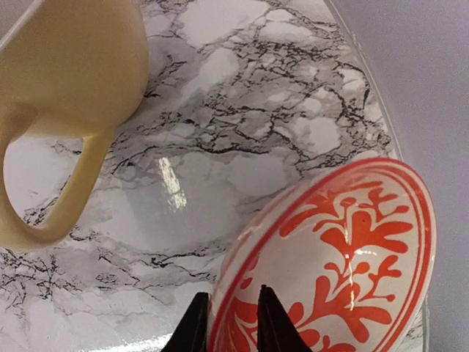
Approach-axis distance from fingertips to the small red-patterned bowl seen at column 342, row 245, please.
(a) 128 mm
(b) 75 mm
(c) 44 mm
(c)
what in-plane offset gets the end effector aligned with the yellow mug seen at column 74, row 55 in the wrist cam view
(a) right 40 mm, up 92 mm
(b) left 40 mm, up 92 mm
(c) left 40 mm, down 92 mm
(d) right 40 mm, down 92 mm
(b)
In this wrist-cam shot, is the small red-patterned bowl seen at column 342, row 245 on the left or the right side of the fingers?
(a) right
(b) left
(a)
